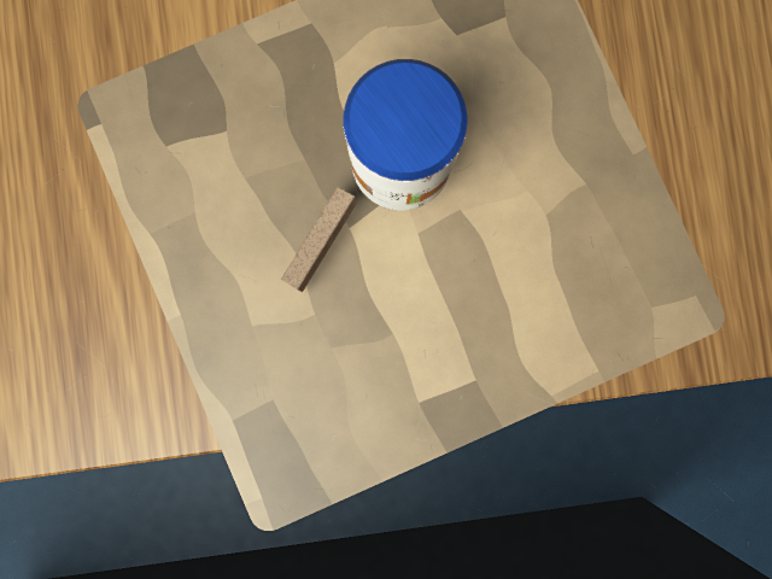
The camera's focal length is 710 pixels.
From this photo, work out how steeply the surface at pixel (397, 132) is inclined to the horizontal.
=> 0°
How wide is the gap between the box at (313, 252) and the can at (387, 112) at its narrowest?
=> 0.3 inches
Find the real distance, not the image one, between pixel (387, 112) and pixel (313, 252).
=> 4.7 inches
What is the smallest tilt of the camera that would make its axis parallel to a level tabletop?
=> 86°
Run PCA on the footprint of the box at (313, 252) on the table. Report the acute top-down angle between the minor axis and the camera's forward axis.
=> 59°
